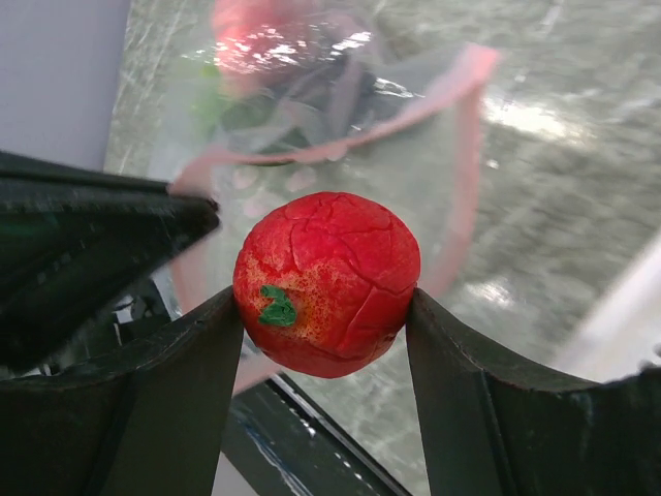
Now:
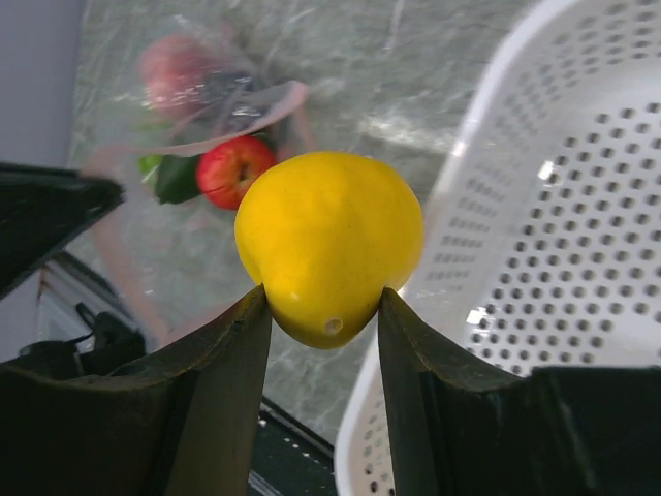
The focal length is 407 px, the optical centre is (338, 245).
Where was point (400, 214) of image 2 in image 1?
out of view
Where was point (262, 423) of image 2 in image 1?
[311, 431]
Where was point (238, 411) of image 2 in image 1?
on the gripper
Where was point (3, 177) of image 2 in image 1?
[66, 195]
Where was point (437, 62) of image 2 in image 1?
[619, 52]
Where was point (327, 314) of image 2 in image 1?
moved
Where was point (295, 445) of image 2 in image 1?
[347, 463]
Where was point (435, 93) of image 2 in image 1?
[607, 95]
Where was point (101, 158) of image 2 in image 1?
[196, 168]
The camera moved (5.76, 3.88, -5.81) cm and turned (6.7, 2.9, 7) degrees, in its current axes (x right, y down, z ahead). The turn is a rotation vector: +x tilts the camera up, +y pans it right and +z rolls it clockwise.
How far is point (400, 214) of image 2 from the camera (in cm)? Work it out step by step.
Match in image 1: out of view, so can't triangulate
Depth ≈ 14.6 cm
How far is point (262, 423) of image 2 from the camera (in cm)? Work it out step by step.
Match in image 1: (311, 431)
Lens distortion: small
Without the rotation = (311, 431) rotated by (-6.7, -2.9, -7) degrees = (315, 496)
Shift in y = 496 - 423 = 73 px
Pixels from centre = 496 - 245 = 251 px
Depth = (focal length × move down - pixels from centre × move ahead) / shift = (407 × 3.88 - 251 × (-5.81)) / 73 = (1579.16 - (-1458.31)) / 73 = 3037.47 / 73 = 41.6 cm
